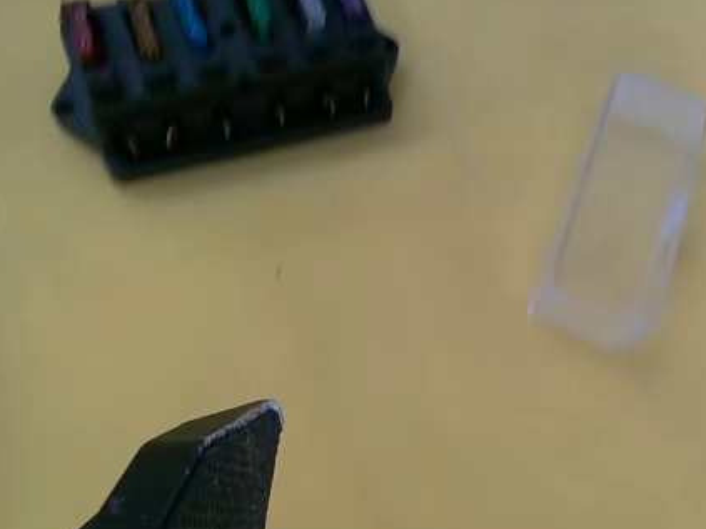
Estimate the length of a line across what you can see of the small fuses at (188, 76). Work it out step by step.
True span ≈ 10.6 cm
Endpoints: (55, 95), (397, 49)
Apparent span = √((397 − 55)² + (95 − 49)²) = 345 px
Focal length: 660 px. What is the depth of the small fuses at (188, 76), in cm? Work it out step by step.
Distance from the camera = focal length × true span ÷ apparent span = 660 × 10.6 ÷ 345 = 20.3 cm
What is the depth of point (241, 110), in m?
0.202
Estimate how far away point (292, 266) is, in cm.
21.1
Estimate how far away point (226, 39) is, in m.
0.197
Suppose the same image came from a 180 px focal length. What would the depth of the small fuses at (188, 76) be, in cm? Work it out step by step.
Distance from the camera = focal length × true span ÷ apparent span = 180 × 10.6 ÷ 345 = 5.5 cm
